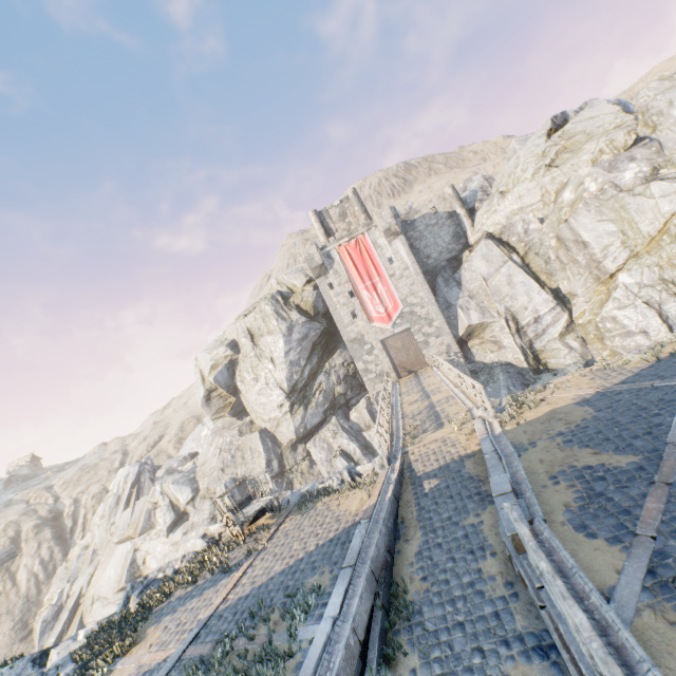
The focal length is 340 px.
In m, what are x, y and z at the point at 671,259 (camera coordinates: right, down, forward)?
(18.81, -4.44, 19.08)

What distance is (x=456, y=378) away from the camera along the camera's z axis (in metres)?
18.5

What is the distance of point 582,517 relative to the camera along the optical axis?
6234 mm

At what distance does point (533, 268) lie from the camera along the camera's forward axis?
2770 centimetres

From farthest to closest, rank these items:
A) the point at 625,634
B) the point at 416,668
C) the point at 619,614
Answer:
1. the point at 416,668
2. the point at 619,614
3. the point at 625,634

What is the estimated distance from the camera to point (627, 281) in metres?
20.8

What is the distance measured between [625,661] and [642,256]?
78.5 feet

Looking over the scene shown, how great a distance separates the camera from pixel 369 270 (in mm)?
31188

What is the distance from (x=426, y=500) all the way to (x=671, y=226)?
21.4 m

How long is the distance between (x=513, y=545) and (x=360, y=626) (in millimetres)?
3254

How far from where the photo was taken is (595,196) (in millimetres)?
22734

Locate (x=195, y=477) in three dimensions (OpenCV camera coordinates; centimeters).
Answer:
(-1467, 1445, 3491)

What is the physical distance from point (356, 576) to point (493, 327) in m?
25.7

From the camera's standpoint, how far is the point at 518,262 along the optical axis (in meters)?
28.1

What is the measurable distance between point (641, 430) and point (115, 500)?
4606 centimetres

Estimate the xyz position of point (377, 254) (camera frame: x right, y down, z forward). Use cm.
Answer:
(365, -773, 3112)

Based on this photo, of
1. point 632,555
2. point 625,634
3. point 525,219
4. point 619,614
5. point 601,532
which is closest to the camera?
point 625,634

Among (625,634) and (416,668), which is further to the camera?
(416,668)

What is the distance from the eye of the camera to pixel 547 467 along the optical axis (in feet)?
26.9

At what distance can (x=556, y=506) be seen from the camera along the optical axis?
6816 millimetres

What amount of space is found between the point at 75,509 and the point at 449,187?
59.4 metres

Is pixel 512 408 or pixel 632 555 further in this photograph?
pixel 512 408
